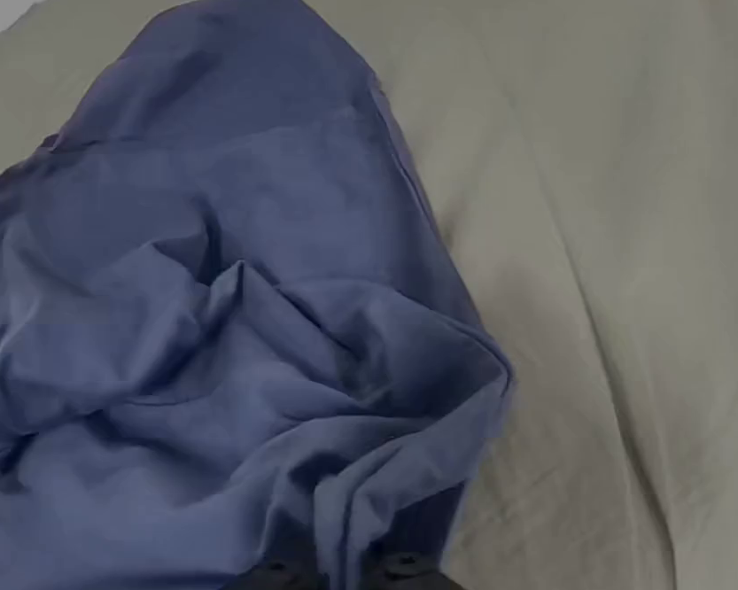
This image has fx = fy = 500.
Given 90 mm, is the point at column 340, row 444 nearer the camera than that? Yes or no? No
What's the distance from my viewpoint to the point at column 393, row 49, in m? Approximately 0.277 m
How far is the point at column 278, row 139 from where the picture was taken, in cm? Approximately 23.8 cm
